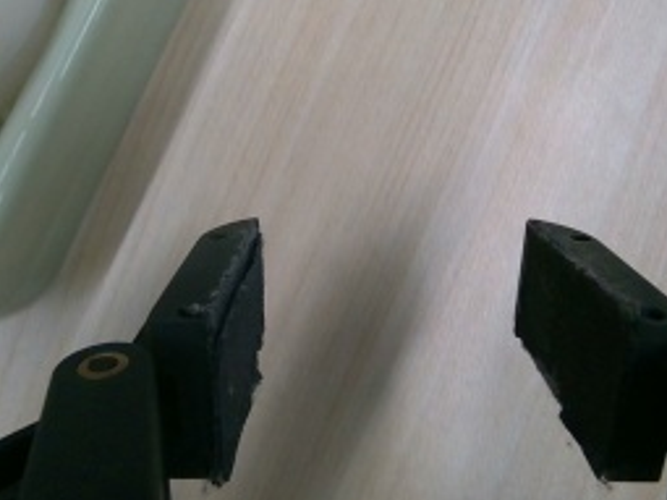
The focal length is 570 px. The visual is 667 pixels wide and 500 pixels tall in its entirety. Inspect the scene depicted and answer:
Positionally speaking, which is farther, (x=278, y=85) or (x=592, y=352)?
(x=278, y=85)

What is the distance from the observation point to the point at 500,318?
0.138m

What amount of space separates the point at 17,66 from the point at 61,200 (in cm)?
3.9

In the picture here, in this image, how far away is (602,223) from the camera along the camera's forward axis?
140 mm

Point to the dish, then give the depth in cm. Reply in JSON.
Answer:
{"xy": [90, 111], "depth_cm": 12.1}

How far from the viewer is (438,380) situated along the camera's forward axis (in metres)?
0.137

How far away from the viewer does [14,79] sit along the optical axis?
0.097 m

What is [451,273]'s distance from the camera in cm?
13.8

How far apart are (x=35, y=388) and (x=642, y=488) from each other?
14.7cm

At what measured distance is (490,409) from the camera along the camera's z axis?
138mm

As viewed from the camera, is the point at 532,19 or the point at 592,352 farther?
the point at 532,19

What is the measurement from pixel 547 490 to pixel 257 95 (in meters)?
0.119

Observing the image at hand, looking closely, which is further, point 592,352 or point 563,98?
point 563,98

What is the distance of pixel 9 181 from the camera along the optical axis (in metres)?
0.103

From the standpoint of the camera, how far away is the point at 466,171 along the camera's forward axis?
13.8 cm

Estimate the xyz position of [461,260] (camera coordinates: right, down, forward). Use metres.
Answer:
(0.031, 0.002, 0.138)

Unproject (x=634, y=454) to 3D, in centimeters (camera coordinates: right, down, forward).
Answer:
(3.9, 2.6, 7.3)

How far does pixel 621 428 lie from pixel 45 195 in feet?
0.384
